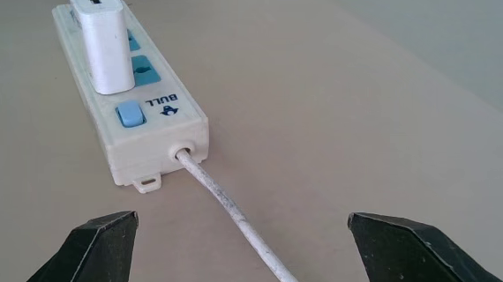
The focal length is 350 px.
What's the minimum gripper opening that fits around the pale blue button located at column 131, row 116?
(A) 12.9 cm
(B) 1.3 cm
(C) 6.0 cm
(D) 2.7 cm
B

